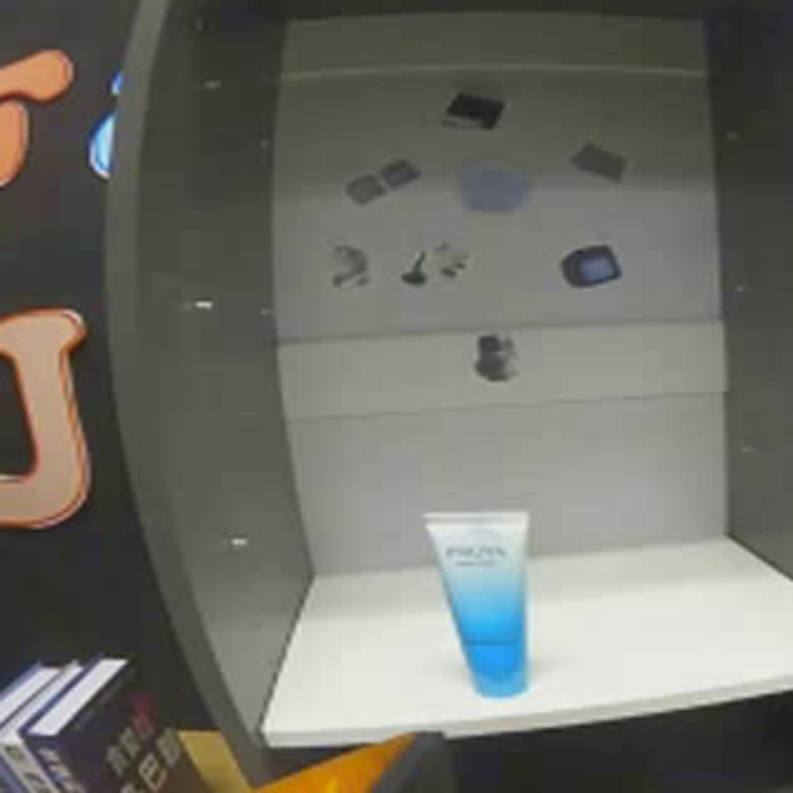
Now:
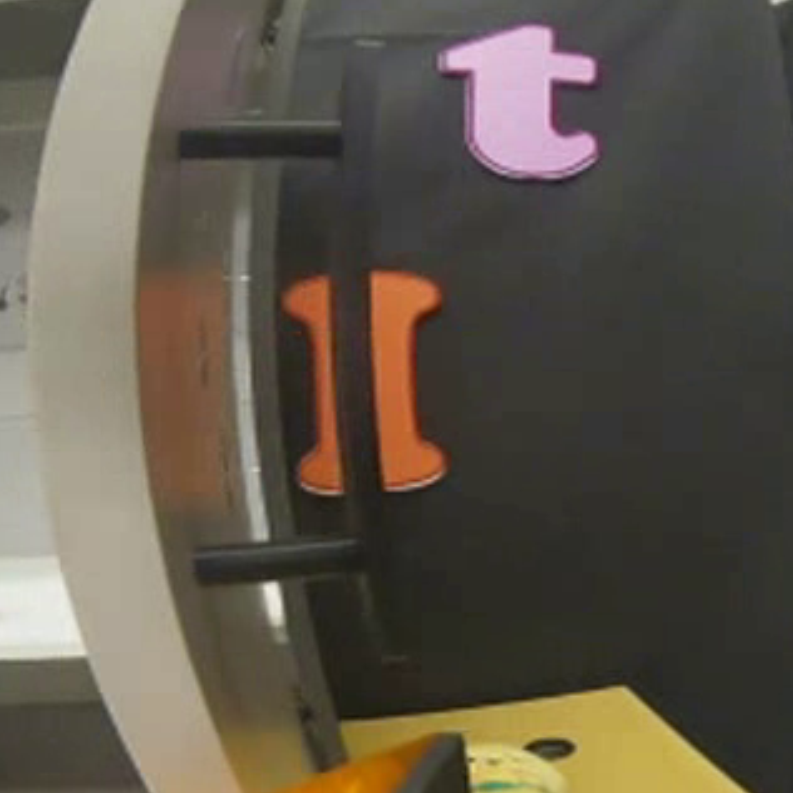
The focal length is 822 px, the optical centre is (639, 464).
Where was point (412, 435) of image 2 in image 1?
out of view
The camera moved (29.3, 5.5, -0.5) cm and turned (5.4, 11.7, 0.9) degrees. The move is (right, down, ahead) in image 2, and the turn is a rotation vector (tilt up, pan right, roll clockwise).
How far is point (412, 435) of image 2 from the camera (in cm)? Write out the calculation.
Same point in image 1: out of view, so can't triangulate
Estimated depth ≈ 96.3 cm
